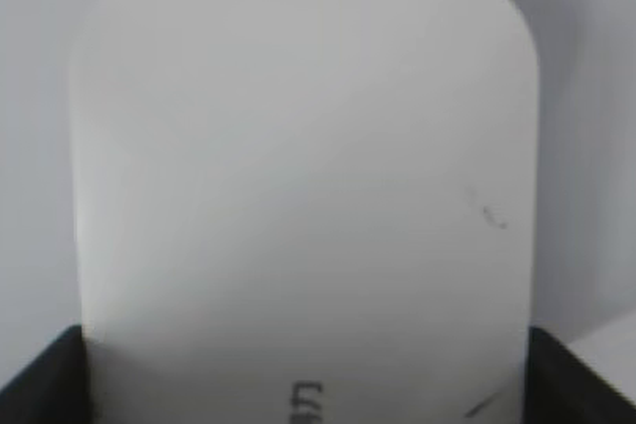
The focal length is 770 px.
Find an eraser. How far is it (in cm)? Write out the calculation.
Pixel: (305, 226)
Endpoints: (80, 289), (531, 289)
Apparent size = 531 − 80 = 451 px
Actual size ≈ 6.0 cm
Distance = focal length × actual size ÷ apparent size = 770 × 6.0 ÷ 451 = 10.2 cm
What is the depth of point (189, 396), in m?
0.10
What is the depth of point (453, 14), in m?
0.10
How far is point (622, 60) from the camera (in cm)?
11.7
